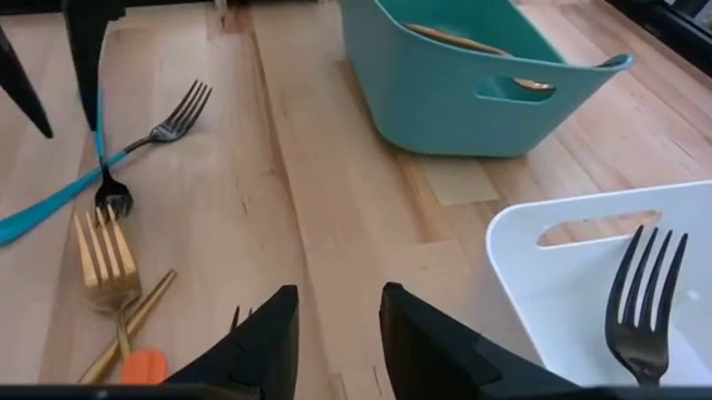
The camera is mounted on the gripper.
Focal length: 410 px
(1) If I tell the robot to shift its gripper rightward in the camera frame, will that help it reach the dark metal fork seen at (634, 338)?
A) no B) yes
Solution: B) yes
(2) Suppose someone nudged the blue-handled fork seen at (3, 231) farther from the gripper. In the camera's view, would it shift right or left?
A) left B) right
Solution: A) left
(3) Which way would a fan aimed from the dark metal fork seen at (634, 338) at the blue-handled fork seen at (3, 231) push the air, right or left as seen by the camera?
A) left B) right
Solution: A) left
